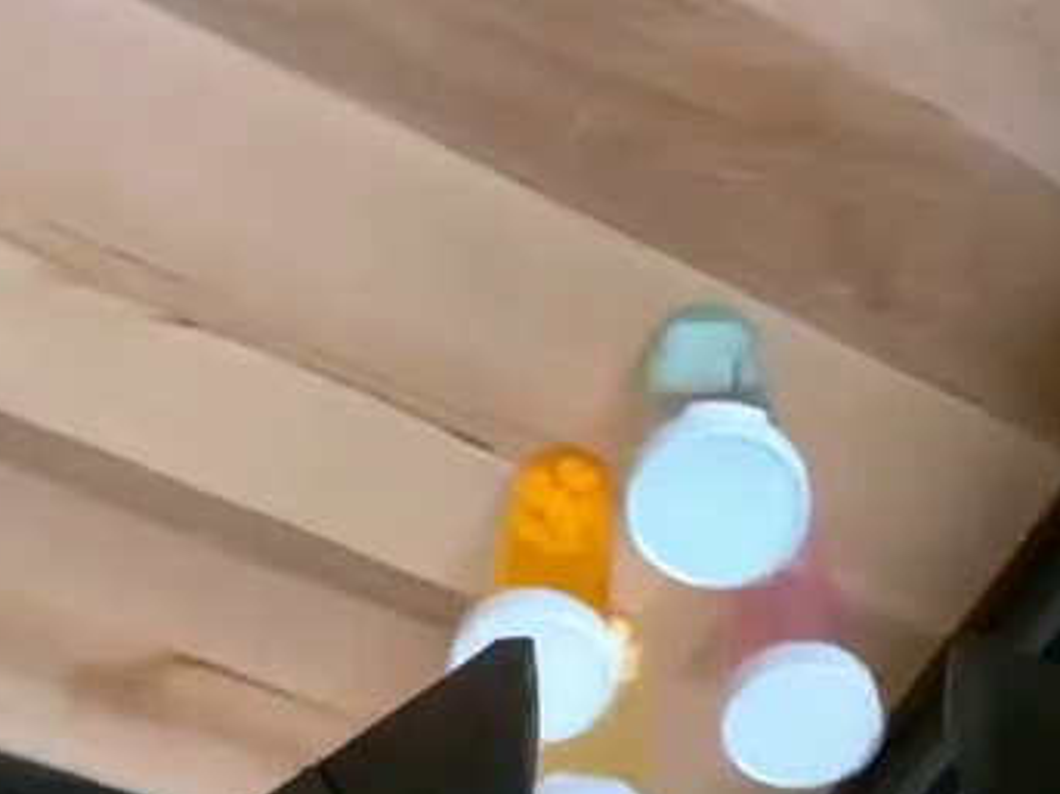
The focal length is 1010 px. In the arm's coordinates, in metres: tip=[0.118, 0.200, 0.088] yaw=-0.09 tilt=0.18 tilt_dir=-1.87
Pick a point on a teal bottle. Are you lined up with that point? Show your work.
Teal bottle: at (703, 366)
Where the gripper would land: (748, 471)
Gap right in the image ≈ -0.007 m
Gap up in the image ≈ -0.007 m, after correcting for the viewing angle (in raw pixels, the point is above the landing spot)
Image right, in the arm's axes = (cos(yaw), sin(yaw)) = (cos(-0.09), sin(-0.09)) = (0.996, -0.090)
Image up, in the arm's axes = (-sin(yaw), cos(yaw)) = (0.090, 0.996)
Move = gap right × image right + gap up × image up = -0.007 × (0.996, -0.090) + (-0.007) × (0.090, 0.996) = (-0.008, -0.006) m
Goal = tip + move = (0.118, 0.200) + (-0.008, -0.006) = (0.110, 0.194) m
Distance to move = √((-0.008)² + (-0.006)²) = 0.010 m
Lined up (within 0.02 m)? 0.010 < 0.02, so yes
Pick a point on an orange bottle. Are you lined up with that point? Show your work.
Orange bottle: at (554, 517)
Where the gripper would land: (748, 471)
Gap right in the image ≈ -0.037 m
Gap up in the image ≈ -0.036 m
Image right, in the arm's axes = (cos(yaw), sin(yaw)) = (cos(-0.09), sin(-0.09)) = (0.996, -0.090)
Image up, in the arm's axes = (-sin(yaw), cos(yaw)) = (0.090, 0.996)
Move = gap right × image right + gap up × image up = -0.037 × (0.996, -0.090) + (-0.036) × (0.090, 0.996) = (-0.040, -0.033) m
Goal = tip + move = (0.118, 0.200) + (-0.040, -0.033) = (0.078, 0.167) m
Distance to move = √((-0.040)² + (-0.033)²) = 0.052 m
Lined up (within 0.02 m)? 0.052 ≥ 0.02, so no
